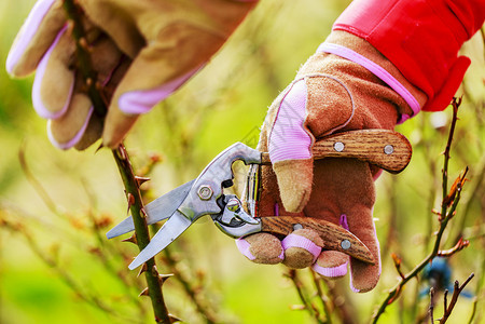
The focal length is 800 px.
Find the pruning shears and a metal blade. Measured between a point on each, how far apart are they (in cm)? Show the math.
Pruning shears: pixel (247, 218), depth ≈ 47.4 cm
Metal blade: pixel (155, 210), depth ≈ 48.2 cm
Gap in the image plane ≈ 5.5 cm
Depth gap = 48.2 − 47.4 = 0.8 cm
Distance = √(gap in the image plane² + depth gap²) = √(5.5² + 0.8²) = 5.6 cm
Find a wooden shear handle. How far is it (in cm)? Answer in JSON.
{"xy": [364, 148], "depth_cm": 47.5}
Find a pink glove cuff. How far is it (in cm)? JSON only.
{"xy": [376, 72], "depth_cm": 49.0}
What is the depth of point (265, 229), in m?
0.473
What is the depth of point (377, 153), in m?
0.477
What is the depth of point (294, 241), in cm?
46.1
